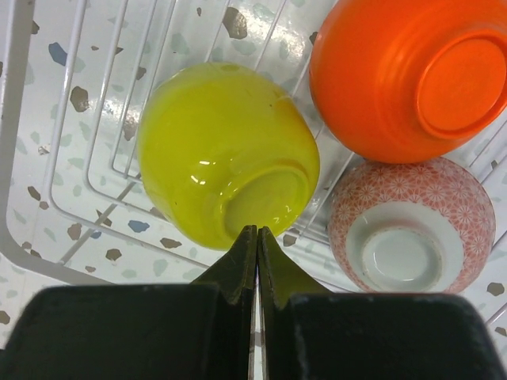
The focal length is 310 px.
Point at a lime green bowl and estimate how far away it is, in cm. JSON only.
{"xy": [227, 153], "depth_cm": 15.3}
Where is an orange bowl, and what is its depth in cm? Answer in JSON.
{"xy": [407, 74], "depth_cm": 14.1}
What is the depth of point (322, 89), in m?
0.179
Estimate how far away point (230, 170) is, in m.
0.153
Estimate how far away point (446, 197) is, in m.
0.187
